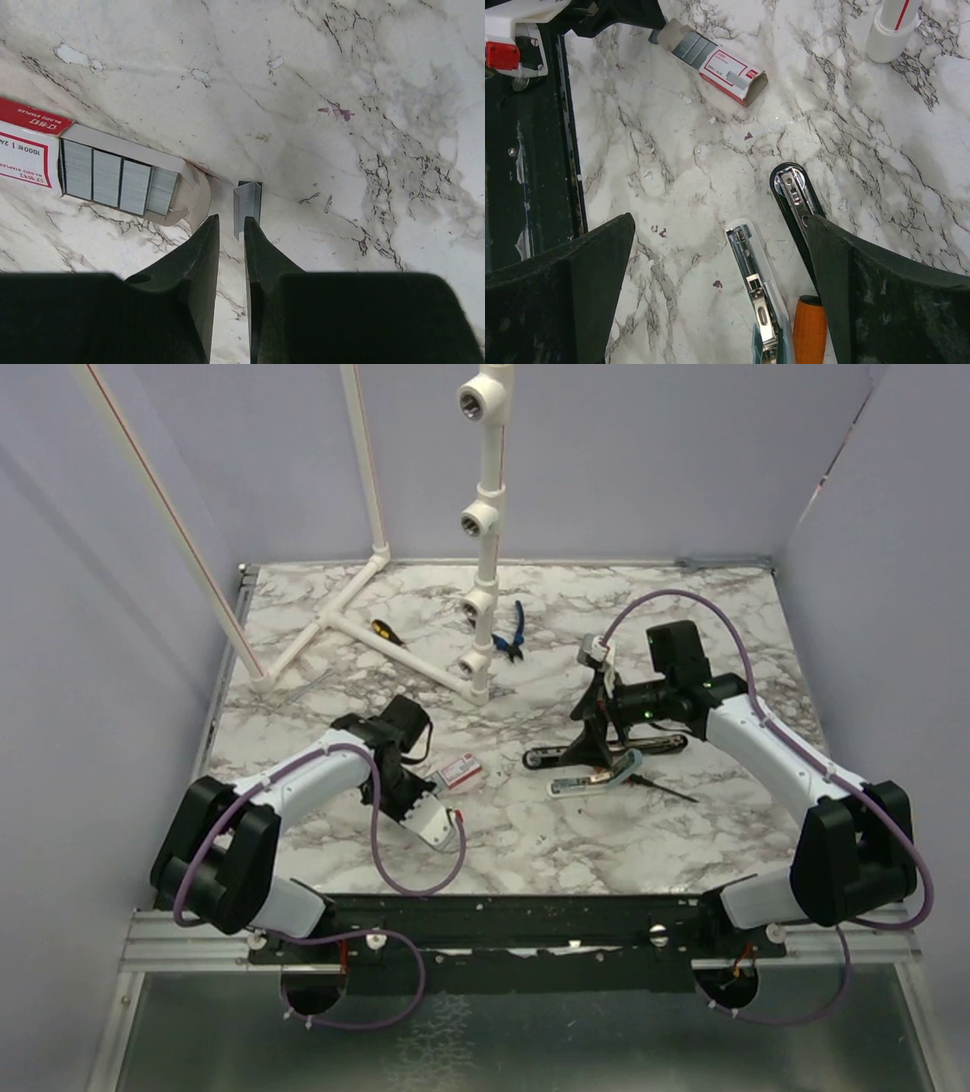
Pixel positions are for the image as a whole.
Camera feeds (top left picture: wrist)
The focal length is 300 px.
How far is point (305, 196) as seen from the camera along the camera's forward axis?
0.508 ft

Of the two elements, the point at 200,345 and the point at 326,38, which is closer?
the point at 200,345

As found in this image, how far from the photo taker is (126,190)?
148mm

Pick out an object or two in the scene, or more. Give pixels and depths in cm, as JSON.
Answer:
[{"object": "staple strip", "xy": [247, 203], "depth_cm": 15.7}]

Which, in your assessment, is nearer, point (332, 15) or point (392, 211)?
point (332, 15)

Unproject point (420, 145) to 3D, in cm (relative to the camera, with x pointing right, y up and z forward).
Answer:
(8.0, 1.7, 13.1)

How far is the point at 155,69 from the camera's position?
0.123 metres

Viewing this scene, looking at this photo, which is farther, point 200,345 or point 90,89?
point 90,89

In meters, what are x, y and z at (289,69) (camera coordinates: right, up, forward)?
(0.019, 0.044, 0.118)

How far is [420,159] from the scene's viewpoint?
0.135m

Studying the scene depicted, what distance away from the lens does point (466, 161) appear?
0.134 m

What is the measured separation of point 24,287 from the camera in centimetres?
3.4

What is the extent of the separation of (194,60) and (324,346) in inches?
4.49

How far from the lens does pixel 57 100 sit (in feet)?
0.446

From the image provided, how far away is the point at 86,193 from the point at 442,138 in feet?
0.558

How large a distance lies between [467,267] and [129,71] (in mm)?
215

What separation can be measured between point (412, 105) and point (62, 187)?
0.165m

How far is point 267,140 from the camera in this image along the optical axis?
0.452ft
